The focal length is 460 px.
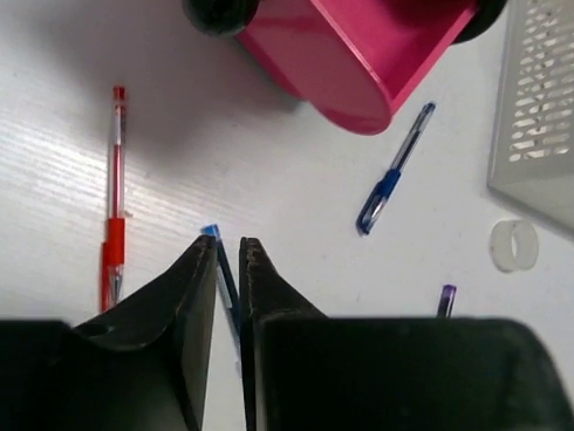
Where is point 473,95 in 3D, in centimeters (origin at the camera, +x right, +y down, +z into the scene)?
(19.1, -12.4, 48.4)

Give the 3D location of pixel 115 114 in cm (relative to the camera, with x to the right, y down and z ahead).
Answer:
(-11.0, -6.5, 28.4)

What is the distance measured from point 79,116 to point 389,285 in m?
0.28

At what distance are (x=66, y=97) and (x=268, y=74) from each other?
15.0 centimetres

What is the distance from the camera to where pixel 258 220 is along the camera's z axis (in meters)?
0.34

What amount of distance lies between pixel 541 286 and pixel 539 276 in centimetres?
1.1

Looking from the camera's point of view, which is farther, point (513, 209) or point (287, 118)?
point (513, 209)

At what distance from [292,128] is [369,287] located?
14.7cm

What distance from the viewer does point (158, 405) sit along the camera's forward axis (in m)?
0.06

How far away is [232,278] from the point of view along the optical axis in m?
0.32

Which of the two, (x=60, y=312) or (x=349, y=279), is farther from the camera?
(x=349, y=279)

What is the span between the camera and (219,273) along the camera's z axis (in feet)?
1.04

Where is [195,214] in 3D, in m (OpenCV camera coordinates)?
(-0.063, 0.000, 0.312)

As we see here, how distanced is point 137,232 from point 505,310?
0.38m

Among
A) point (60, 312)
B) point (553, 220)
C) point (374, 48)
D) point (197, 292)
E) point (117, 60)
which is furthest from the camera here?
point (553, 220)

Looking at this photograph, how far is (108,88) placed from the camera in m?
0.28

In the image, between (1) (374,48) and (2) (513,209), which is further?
(2) (513,209)

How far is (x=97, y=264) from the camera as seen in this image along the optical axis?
0.906 feet

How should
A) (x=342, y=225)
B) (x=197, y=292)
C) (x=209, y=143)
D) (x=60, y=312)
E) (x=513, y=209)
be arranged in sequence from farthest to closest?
(x=513, y=209)
(x=342, y=225)
(x=209, y=143)
(x=60, y=312)
(x=197, y=292)

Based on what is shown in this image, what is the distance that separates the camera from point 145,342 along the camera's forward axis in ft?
0.21

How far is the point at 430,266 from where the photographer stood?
43.4 cm

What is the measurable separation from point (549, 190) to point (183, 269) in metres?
0.45

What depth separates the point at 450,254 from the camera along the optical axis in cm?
44.9
